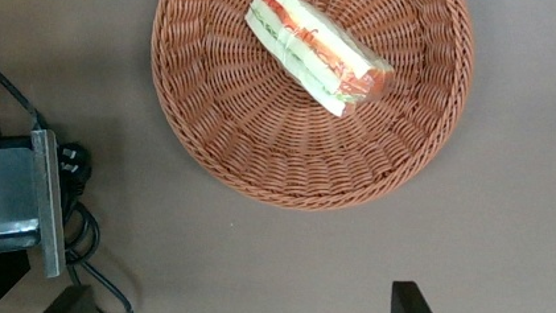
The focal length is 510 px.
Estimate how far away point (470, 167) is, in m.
0.543
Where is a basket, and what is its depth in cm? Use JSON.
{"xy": [222, 126], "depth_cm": 52.1}
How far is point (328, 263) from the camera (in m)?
0.577
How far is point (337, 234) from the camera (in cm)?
56.7
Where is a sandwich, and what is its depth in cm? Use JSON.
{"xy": [314, 46], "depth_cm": 41.8}
